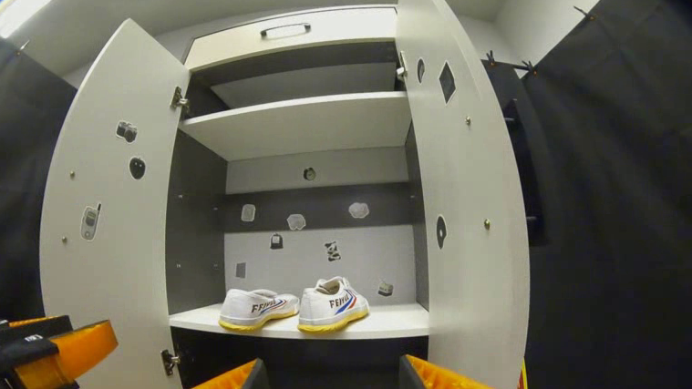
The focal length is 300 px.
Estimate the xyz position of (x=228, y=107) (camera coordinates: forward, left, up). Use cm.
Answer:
(77.7, 33.8, 30.0)

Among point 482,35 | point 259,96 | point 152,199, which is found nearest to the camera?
point 152,199

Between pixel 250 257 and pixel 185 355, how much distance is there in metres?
0.348

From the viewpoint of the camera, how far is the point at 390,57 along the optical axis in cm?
62.2

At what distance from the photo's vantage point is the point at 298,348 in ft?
2.067

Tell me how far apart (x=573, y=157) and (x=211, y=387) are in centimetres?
116.4

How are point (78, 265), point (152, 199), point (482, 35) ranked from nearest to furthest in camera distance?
1. point (78, 265)
2. point (152, 199)
3. point (482, 35)

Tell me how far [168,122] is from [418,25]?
50.0 cm

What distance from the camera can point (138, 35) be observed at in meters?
0.370

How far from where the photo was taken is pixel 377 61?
63.7 cm

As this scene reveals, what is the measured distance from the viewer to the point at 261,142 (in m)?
0.700

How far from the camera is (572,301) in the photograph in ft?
2.285

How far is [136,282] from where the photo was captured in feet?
1.212

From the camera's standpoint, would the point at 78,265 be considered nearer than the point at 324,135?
Yes

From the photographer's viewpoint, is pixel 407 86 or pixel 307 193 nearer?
pixel 407 86

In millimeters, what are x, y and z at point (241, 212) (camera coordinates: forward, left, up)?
(764, 288, -53)

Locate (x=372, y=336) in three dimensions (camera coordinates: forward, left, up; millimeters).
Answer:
(405, -45, -250)

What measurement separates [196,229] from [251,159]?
0.292 meters

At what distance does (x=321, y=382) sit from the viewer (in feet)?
1.690

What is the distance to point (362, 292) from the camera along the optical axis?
0.691 m

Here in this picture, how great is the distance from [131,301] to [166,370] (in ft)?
0.553

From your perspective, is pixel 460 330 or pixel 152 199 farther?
pixel 152 199

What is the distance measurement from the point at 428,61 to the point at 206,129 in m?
0.488
